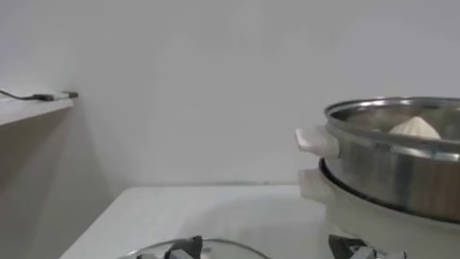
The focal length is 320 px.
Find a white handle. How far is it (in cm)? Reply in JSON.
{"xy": [316, 142], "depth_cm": 36.1}
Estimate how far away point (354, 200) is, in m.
0.333
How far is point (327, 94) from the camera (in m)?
0.656
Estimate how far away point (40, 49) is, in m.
0.643
